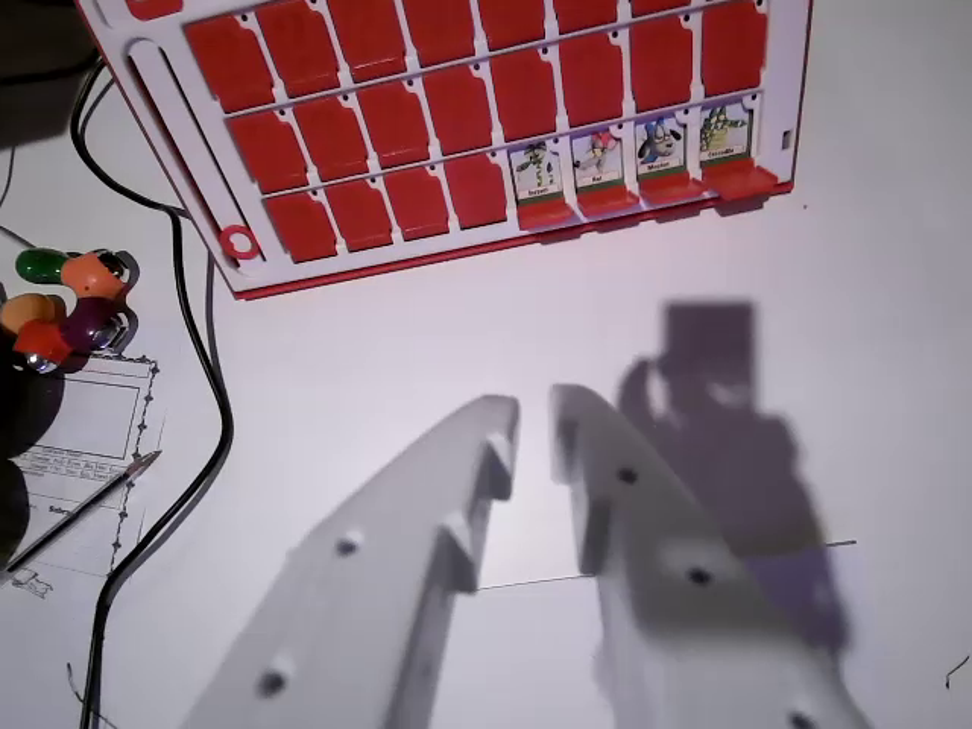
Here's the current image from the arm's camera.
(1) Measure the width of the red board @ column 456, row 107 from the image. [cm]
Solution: 3 cm
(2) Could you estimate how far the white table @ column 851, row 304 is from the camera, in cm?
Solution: 27 cm
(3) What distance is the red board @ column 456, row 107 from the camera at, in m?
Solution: 0.25 m
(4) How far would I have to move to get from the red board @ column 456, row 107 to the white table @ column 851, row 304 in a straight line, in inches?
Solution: 9 in
